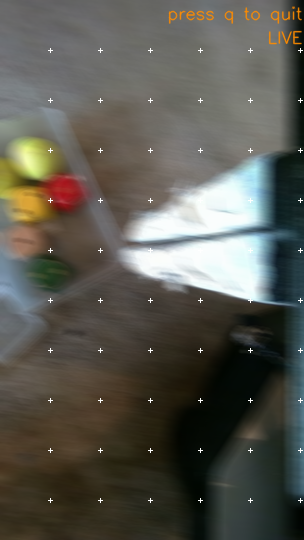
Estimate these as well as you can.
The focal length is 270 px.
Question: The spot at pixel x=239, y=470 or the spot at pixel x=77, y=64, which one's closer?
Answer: The spot at pixel x=239, y=470 is closer to the camera.

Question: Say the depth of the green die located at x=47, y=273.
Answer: 42.7 centimetres or so.

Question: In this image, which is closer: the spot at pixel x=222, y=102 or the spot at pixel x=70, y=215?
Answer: The spot at pixel x=70, y=215, I think.

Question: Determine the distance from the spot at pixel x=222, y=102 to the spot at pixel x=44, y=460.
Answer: Roughly 76.8 centimetres in a straight line.

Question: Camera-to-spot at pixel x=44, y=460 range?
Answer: Approximately 48.0 centimetres.

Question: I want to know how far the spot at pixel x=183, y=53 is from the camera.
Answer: The depth is 53.9 centimetres.

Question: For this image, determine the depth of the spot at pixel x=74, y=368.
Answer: Somewhere near 49.0 centimetres.

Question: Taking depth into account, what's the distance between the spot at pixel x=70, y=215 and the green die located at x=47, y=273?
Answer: About 11.8 centimetres, straight-line.

